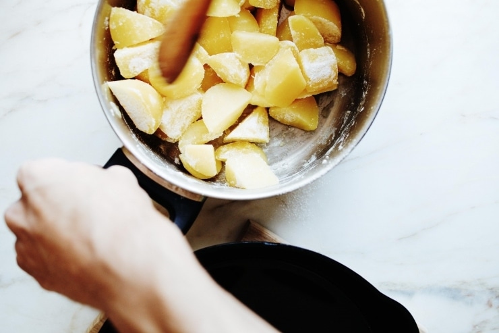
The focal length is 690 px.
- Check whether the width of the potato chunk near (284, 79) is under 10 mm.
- No
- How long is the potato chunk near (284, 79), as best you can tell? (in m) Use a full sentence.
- Tip to tip, the potato chunk near (284, 79) measures about 0.042 m.
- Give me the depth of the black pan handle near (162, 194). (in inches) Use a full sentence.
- The black pan handle near (162, 194) has a depth from the camera of 18.8 in.
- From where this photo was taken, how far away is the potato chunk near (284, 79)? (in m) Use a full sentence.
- Measured from the camera, the potato chunk near (284, 79) is 0.497 m away.
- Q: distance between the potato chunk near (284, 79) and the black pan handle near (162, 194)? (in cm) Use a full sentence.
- As the crow flies, the potato chunk near (284, 79) to the black pan handle near (162, 194) is 12.0 cm.
